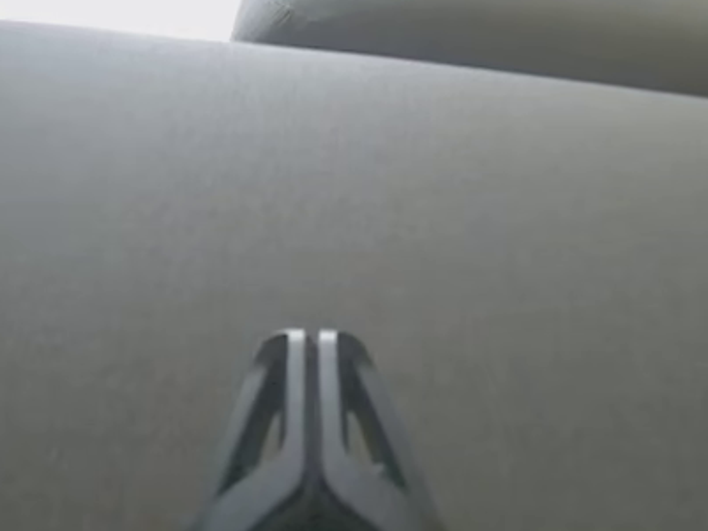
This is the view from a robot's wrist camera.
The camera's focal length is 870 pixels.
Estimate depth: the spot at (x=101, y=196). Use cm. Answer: 33.9 centimetres
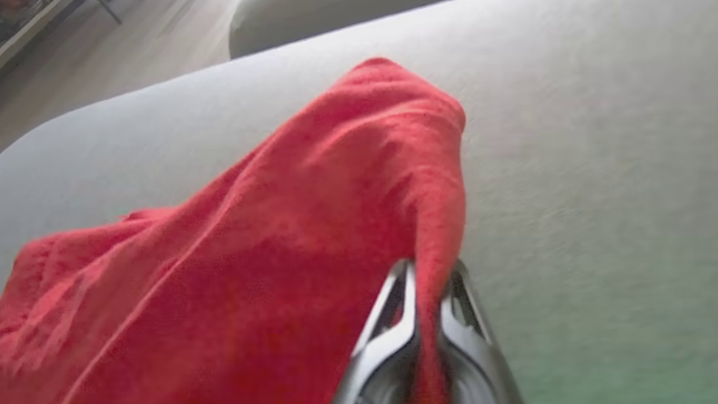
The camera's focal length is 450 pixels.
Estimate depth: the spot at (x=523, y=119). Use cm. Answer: 19.5 centimetres
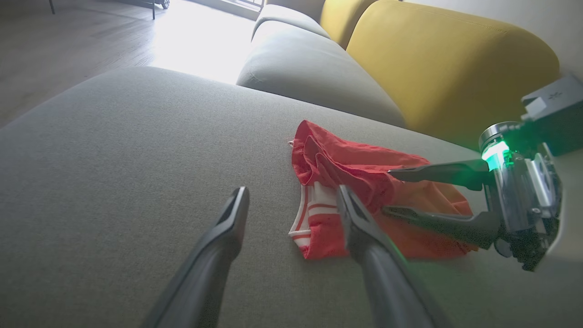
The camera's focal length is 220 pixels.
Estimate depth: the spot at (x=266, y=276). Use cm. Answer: 18.7 centimetres
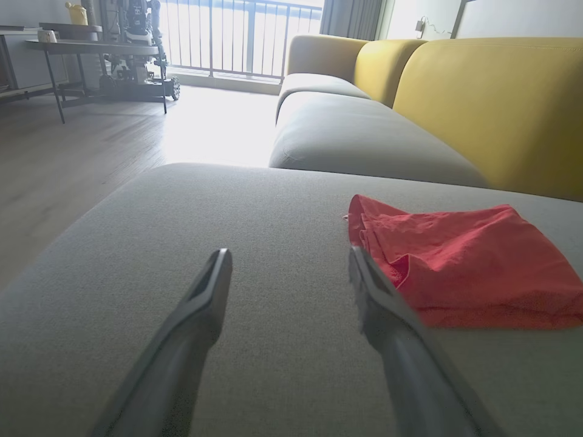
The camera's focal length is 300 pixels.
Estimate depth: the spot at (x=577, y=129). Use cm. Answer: 64.6 centimetres
